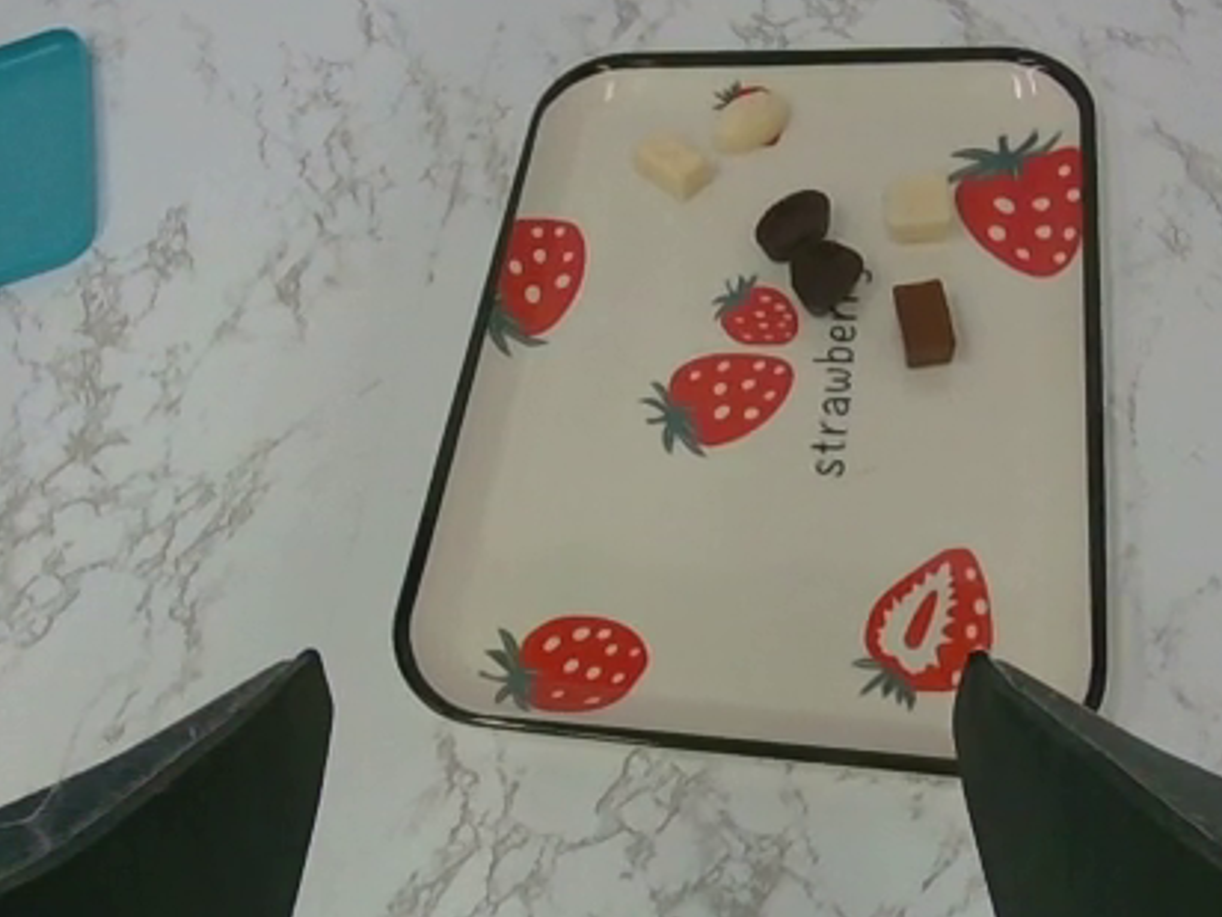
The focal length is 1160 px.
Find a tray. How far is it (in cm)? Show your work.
Pixel: (784, 592)
Edges: (452, 409), (1098, 409)
Apparent span = 1098 - 452 = 646 px
Actual span: about 26.8 cm
Depth = focal length * actual span / apparent span = 1160 * 26.8 / 646 = 48.1 cm
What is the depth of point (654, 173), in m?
0.554
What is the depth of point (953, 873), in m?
0.396
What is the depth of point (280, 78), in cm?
64.7
